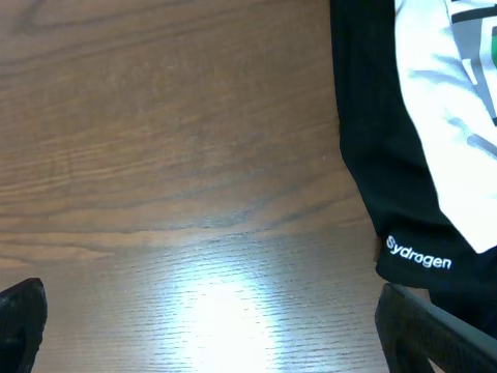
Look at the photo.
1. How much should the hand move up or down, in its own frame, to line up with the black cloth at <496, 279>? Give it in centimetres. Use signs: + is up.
-9.1
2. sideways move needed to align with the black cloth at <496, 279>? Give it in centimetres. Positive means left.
-20.6
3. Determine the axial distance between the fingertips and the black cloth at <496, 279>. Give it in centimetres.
12.1
